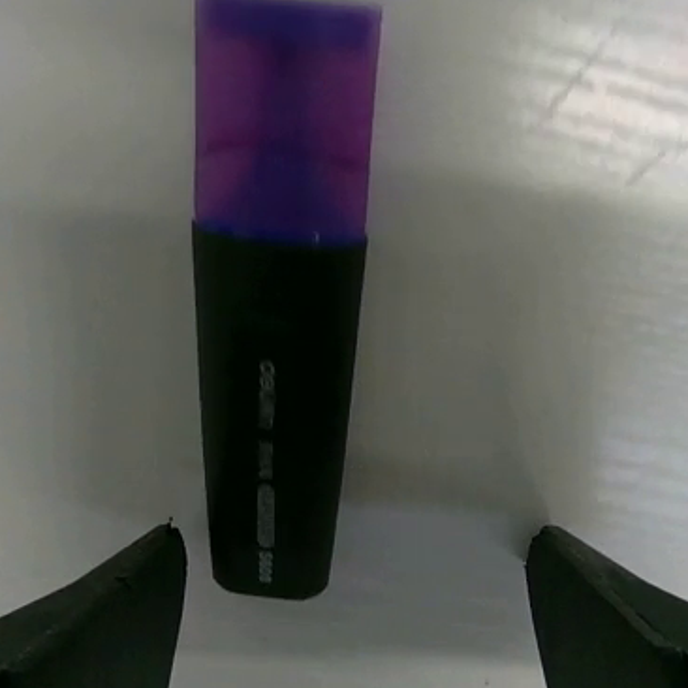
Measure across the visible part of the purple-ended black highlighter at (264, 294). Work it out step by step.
True size ≈ 2.5 cm
Edge pixels: (196, 290), (360, 300)
Size in pixels = sqrt((360 - 196)^2 + (300 - 290)^2) = 164 px
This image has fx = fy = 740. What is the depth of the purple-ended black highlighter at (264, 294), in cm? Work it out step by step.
Distance from the camera = focal length * true size / size in pixels = 740 * 2.5 / 164 = 11.3 cm
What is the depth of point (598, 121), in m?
0.11
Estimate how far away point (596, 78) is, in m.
0.11
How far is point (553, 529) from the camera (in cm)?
14.1
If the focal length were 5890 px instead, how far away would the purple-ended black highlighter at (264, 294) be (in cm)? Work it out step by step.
Distance from the camera = focal length * true size / size in pixels = 5890 * 2.5 / 164 = 89.8 cm
